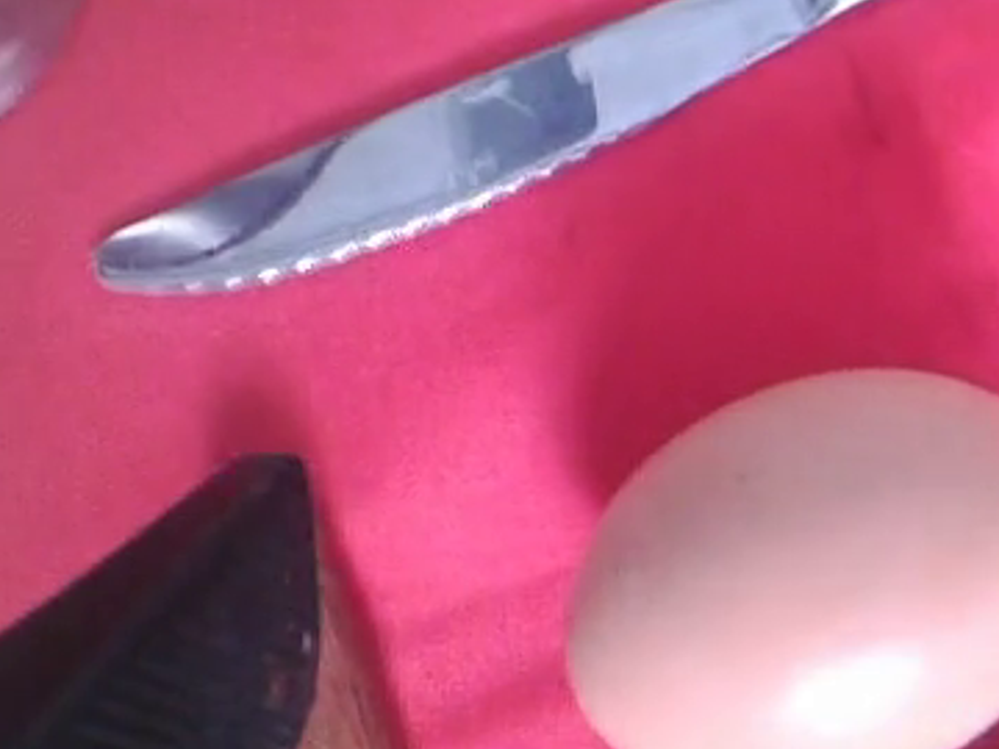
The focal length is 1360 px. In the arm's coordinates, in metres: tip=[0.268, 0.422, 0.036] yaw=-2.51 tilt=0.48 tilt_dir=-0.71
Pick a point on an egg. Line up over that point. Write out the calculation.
Egg: at (833, 578)
Where the gripper would land: (725, 536)
Gap right in the image ≈ 0.011 m
Gap up in the image ≈ -0.004 m
Image right, in the arm's axes = (cos(yaw), sin(yaw)) = (cos(-2.51), sin(-2.51)) = (-0.807, -0.590)
Image up, in the arm's axes = (-sin(yaw), cos(yaw)) = (0.590, -0.807)
Move = gap right · image right + gap up · image up = 0.011 · (-0.807, -0.590) + (-0.004) · (0.590, -0.807) = (-0.011, -0.003) m
Goal = tip + move = (0.268, 0.422) + (-0.011, -0.003) = (0.257, 0.419) m
Length of the move = √((-0.011)² + (-0.003)²) = 0.011 m
Already lined up (within 0.02 m)? 0.011 < 0.02, so yes
